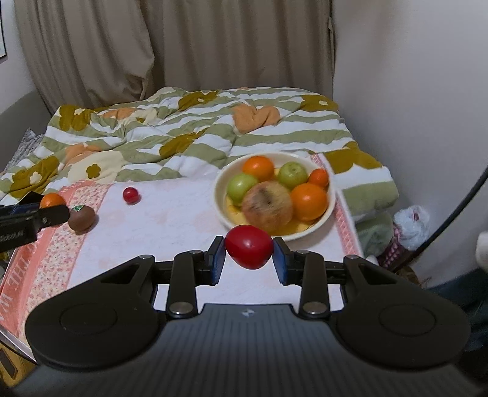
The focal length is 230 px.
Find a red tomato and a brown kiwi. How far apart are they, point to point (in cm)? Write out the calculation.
Red tomato: at (249, 246), depth: about 12.8 cm
Brown kiwi: at (81, 217), depth: about 34.0 cm
Offset across the image: about 31.2 cm
Depth offset = 34.0 - 12.8 = 21.2 cm
Straight-line distance = sqrt(offset across the image^2 + depth offset^2) = sqrt(31.2^2 + 21.2^2) = 37.7 cm
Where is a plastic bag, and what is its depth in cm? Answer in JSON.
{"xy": [412, 227], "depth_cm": 60.3}
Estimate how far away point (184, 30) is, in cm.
111.3
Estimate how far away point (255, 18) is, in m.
1.08
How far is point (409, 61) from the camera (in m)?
0.54
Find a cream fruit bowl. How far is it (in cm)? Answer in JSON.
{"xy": [317, 224], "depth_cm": 30.3}
